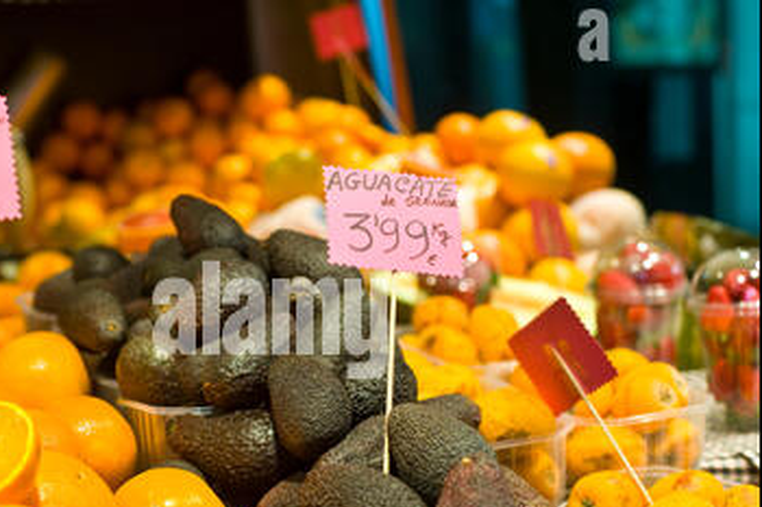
the fruit crate at pixel <643, 438> camera range ... 110.8 centimeters
